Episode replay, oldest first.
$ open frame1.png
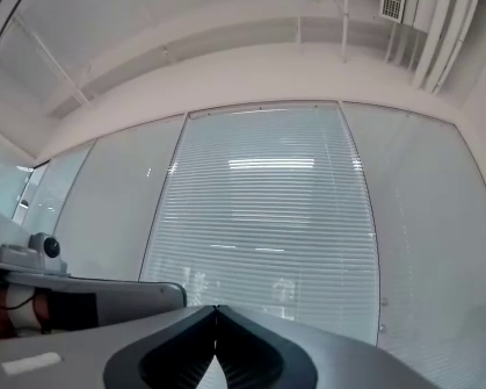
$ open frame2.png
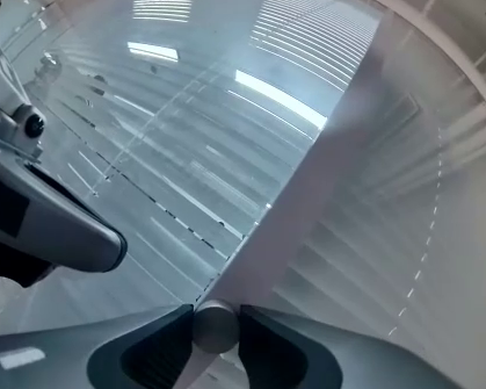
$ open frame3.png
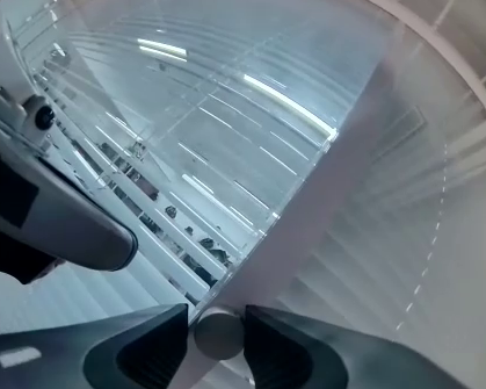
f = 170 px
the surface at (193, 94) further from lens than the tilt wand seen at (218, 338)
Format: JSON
{"value": true}
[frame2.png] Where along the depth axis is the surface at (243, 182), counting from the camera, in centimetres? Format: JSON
{"value_cm": 16.4}
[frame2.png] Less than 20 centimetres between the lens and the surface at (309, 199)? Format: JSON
{"value": true}
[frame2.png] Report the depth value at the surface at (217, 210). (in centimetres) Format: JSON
{"value_cm": 15.5}
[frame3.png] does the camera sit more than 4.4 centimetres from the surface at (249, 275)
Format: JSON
{"value": true}
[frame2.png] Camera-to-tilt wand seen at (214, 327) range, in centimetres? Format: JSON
{"value_cm": 8.9}
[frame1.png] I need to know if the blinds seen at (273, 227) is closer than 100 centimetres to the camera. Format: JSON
{"value": true}
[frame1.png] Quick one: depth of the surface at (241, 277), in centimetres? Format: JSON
{"value_cm": 66.9}
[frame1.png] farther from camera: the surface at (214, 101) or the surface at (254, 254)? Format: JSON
{"value": "surface at (214, 101)"}
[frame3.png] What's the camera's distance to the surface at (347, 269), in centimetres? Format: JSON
{"value_cm": 14.1}
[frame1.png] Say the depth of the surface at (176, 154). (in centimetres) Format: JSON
{"value_cm": 105.1}
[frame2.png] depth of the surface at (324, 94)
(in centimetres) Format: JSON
{"value_cm": 20.7}
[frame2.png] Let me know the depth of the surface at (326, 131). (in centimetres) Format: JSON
{"value_cm": 14.7}
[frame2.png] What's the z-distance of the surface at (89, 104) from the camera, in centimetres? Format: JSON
{"value_cm": 19.1}
